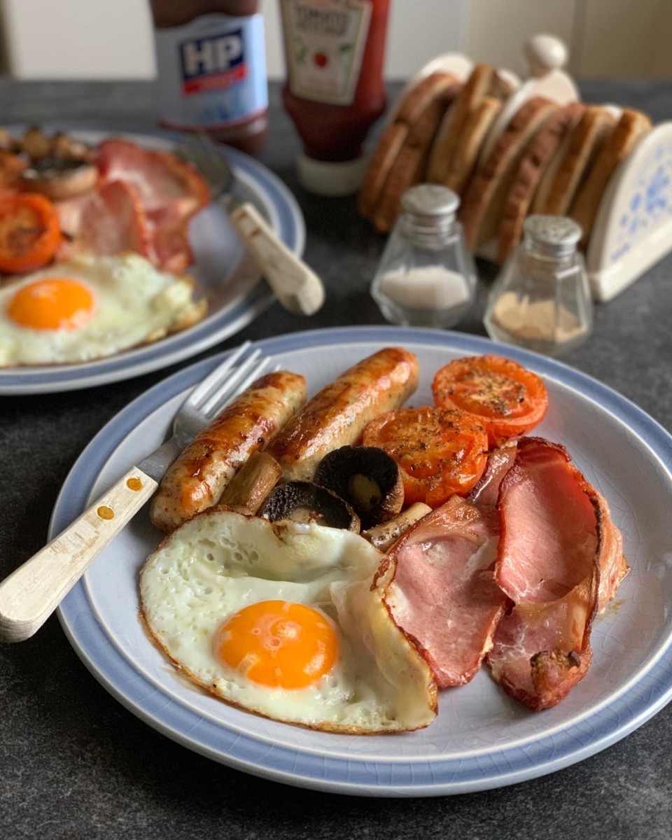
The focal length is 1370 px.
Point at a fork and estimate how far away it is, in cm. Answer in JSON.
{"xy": [256, 231], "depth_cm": 69.8}
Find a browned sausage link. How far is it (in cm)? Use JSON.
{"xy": [225, 448], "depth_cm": 56.4}
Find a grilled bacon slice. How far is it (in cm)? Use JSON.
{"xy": [549, 574], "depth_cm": 52.6}
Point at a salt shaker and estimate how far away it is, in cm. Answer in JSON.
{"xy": [425, 263], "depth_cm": 69.7}
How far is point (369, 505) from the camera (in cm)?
54.7
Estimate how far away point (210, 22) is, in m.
0.787
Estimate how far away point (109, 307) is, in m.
0.688
